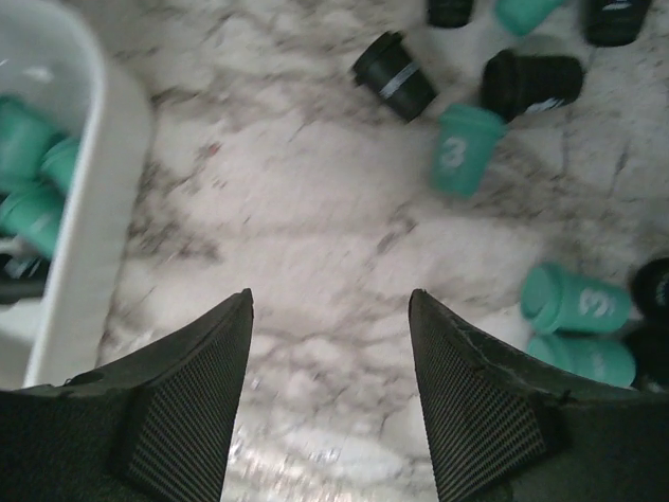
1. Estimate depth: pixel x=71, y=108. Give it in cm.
Roughly 27.4 centimeters
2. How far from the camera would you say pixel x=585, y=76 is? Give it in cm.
Roughly 22.7 centimeters
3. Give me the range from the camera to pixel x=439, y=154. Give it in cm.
Roughly 21.8 centimeters
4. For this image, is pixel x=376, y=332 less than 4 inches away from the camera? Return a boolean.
False
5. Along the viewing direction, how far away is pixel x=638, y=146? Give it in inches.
Roughly 8.8 inches
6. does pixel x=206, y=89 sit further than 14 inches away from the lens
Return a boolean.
False
